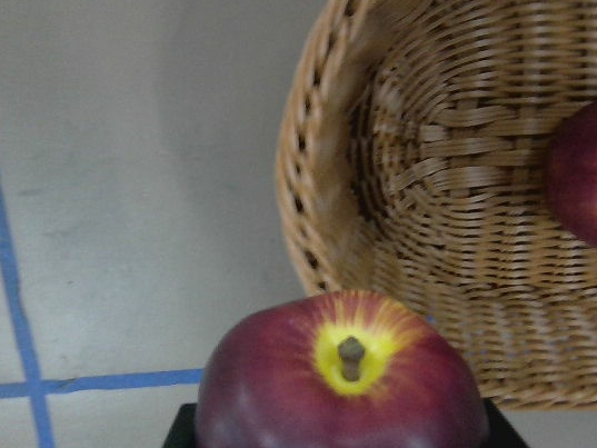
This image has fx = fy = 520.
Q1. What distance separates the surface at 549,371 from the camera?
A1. Roughly 261 millimeters from the viewpoint.

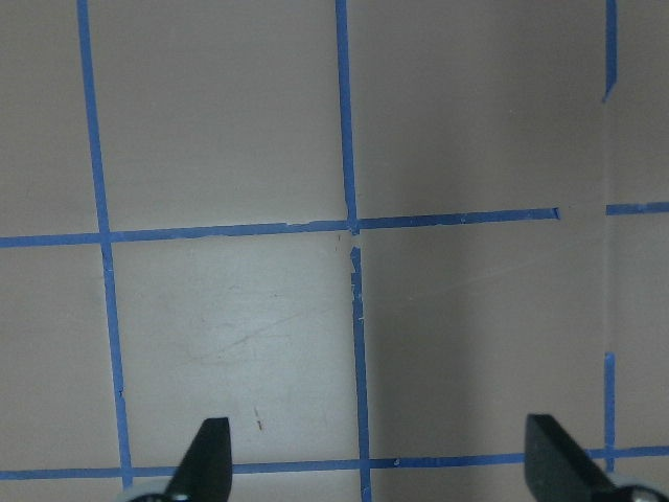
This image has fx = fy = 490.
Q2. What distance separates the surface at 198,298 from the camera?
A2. Roughly 477 millimeters from the viewpoint.

